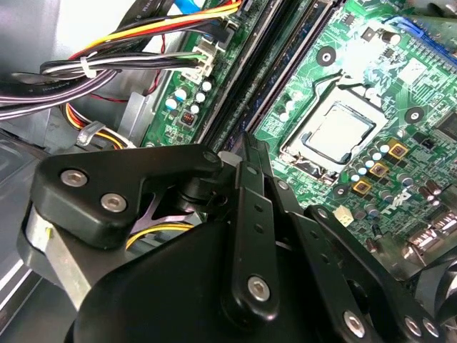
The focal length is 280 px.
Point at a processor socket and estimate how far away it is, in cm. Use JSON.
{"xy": [343, 121], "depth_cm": 19.2}
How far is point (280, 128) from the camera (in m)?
0.204
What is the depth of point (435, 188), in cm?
21.7
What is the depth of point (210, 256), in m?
0.076
